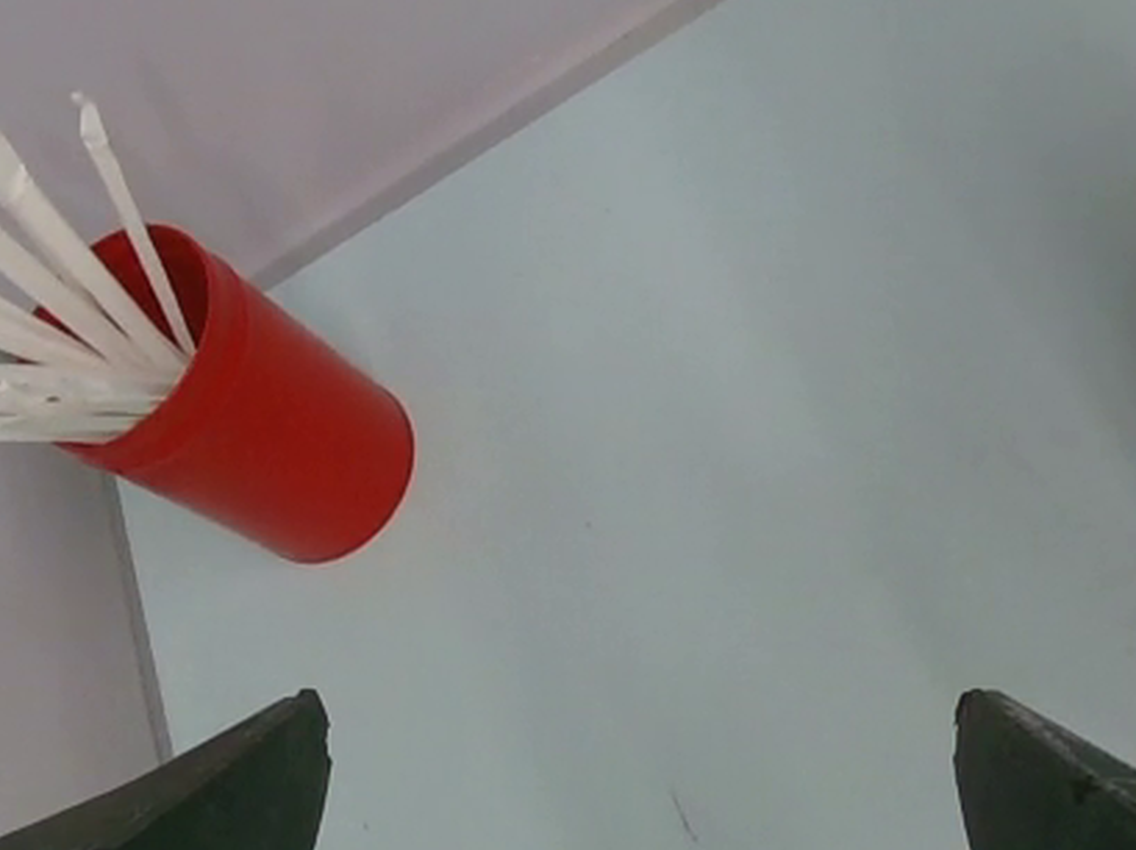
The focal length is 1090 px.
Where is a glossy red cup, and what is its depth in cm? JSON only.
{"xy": [279, 443], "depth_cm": 48.1}
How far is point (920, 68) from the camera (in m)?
0.529
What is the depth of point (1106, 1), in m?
0.505
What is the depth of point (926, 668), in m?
0.448
